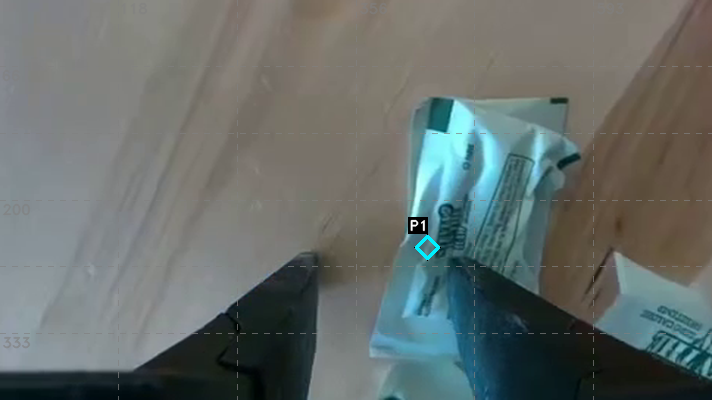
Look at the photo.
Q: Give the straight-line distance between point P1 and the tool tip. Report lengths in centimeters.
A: 1.7 cm
